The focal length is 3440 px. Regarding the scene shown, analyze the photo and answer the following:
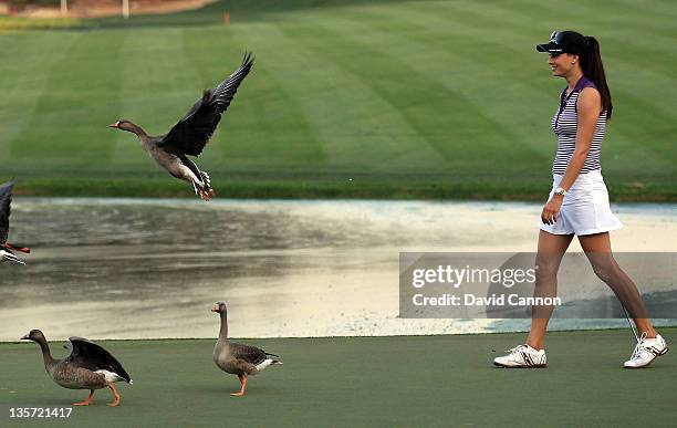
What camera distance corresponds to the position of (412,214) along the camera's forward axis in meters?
45.4

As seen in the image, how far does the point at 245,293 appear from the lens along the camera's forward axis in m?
31.3

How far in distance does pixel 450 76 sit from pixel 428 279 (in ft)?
144

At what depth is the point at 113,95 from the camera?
7312cm

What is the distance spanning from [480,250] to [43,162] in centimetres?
2401

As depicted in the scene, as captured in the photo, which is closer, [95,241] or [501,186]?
[95,241]

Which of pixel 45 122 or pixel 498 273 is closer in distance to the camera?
pixel 498 273

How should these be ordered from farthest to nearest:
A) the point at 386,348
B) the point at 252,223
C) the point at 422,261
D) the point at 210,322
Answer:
the point at 252,223 > the point at 422,261 > the point at 210,322 > the point at 386,348

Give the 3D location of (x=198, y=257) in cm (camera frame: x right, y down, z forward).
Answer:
(-151, 46, 3703)

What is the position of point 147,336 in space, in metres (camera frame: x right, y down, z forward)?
(-1.45, 0.94, 26.20)

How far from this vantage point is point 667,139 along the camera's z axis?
60594mm

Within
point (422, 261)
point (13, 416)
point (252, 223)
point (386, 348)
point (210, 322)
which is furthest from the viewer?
point (252, 223)

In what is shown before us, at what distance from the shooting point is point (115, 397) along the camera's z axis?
60.4 ft

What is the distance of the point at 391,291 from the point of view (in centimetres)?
3148

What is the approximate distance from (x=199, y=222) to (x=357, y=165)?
14.1 m

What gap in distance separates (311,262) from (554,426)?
19471 millimetres

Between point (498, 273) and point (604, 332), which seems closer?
point (604, 332)

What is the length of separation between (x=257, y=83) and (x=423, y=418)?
57.6 metres

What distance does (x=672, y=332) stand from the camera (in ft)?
80.6

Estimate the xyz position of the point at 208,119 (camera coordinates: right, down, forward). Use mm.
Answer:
(-777, -562, 20562)

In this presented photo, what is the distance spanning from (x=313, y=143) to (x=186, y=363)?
40142 mm

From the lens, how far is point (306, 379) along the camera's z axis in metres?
19.6

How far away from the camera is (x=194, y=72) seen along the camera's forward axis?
77.2 metres
